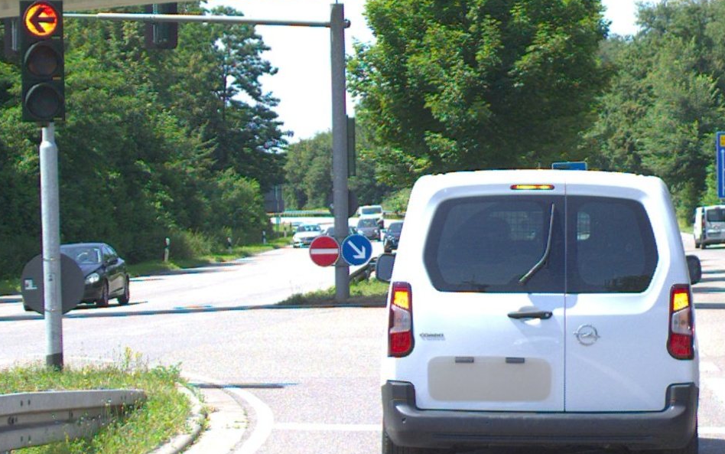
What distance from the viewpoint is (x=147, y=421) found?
17781mm

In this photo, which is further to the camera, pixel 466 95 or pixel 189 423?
pixel 466 95

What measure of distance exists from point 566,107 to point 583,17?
79.0 inches

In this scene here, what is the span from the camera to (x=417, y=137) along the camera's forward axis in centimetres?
5783

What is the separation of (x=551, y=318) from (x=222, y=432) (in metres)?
5.02

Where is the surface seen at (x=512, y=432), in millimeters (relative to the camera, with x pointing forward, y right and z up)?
(14170, 812, -1102)

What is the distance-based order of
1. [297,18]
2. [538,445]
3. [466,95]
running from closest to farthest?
[538,445], [297,18], [466,95]

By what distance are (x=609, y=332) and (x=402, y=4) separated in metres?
43.3

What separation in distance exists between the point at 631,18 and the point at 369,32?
19015 mm

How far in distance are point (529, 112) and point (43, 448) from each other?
42.7 meters

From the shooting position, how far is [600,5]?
185 feet

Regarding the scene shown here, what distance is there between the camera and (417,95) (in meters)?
56.7

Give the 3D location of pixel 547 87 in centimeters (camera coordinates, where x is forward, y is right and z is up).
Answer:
(5598, 395, 295)

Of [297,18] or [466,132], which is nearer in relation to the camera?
[297,18]

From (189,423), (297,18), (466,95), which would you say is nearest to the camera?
(189,423)

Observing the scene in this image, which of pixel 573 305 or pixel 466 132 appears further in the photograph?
pixel 466 132

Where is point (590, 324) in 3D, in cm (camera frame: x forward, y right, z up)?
(1423, 124, -52)

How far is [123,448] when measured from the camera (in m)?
16.1

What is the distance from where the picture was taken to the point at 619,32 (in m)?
67.5

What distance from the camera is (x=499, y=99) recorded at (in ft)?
185

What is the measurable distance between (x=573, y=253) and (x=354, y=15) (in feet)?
118

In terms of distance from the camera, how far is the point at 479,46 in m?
55.2

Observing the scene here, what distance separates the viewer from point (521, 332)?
14.3m
